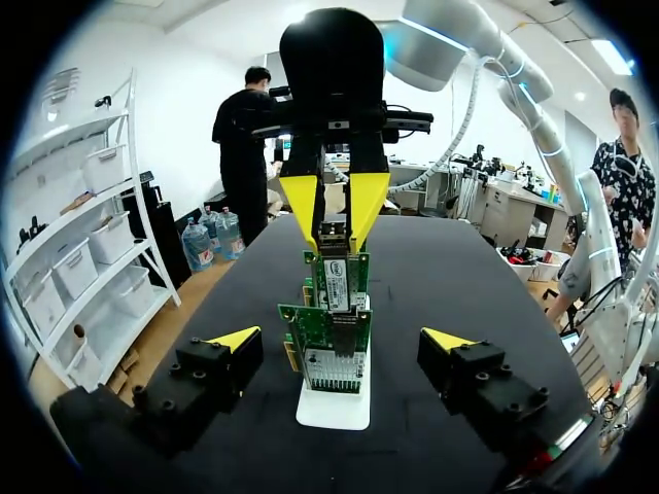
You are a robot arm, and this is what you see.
<question>Could you estimate how far pixel <409, 253> is from the camera? Round it. Reply in plain English.</question>
<answer>Pixel <409, 253> sits about 50cm away.</answer>
<question>how far pixel <235, 353> from pixel <282, 333>
Round it. Reply in plain English.</question>
<answer>My estimate is 24cm.</answer>
<question>Give me the range from the camera to pixel <201, 297>. Round it. Reply in plain English.</question>
<answer>It's about 144cm away.</answer>
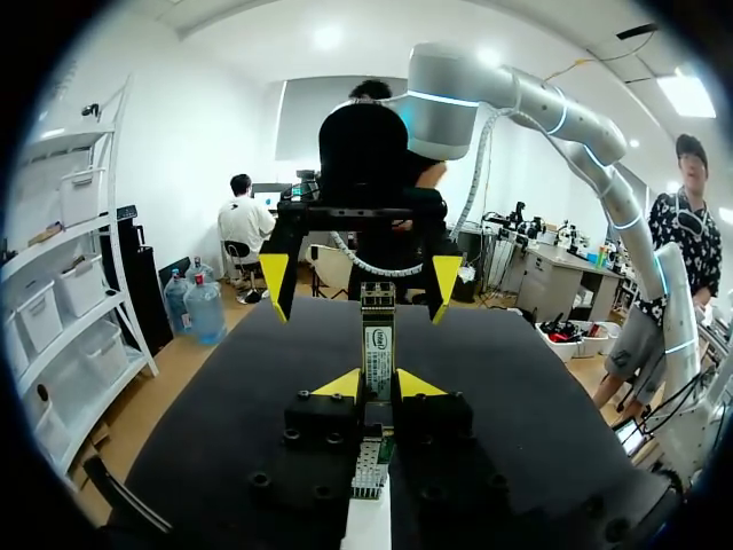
<question>Could you estimate how far pixel <172, 325> is from the camera? Round it. Reply in plain English.</question>
<answer>Pixel <172, 325> sits about 136cm away.</answer>
<question>how far pixel <220, 132> from pixel <464, 93>
Round it. Reply in plain English.</question>
<answer>My estimate is 282cm.</answer>
<question>Give me the range from the camera to pixel <368, 290>. Round it. Reply in plain English.</question>
<answer>It's about 13cm away.</answer>
